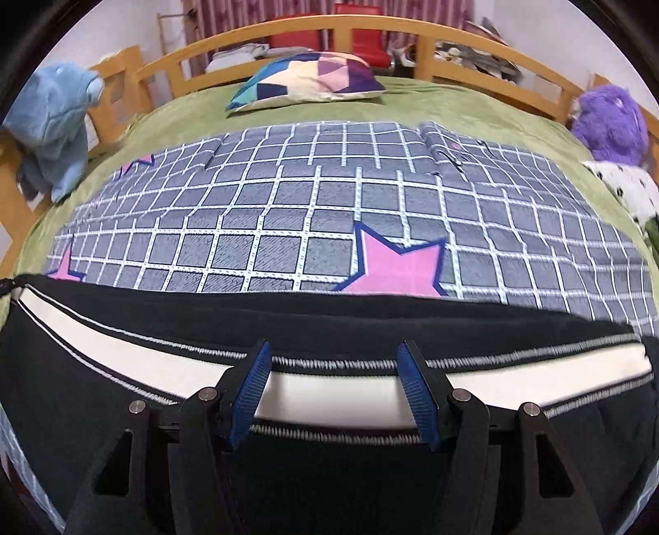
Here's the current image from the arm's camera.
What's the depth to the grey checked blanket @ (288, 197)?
0.239 meters.
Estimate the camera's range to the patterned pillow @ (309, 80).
0.444 meters.
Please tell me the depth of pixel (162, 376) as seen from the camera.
0.124 meters.
